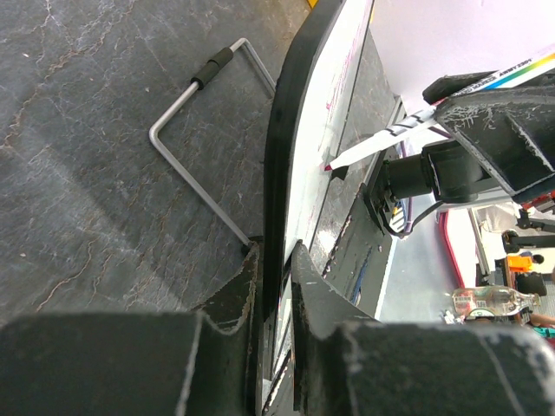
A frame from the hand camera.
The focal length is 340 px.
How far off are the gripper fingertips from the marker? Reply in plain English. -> The gap between the jaw tips and the marker is about 5.9 in.
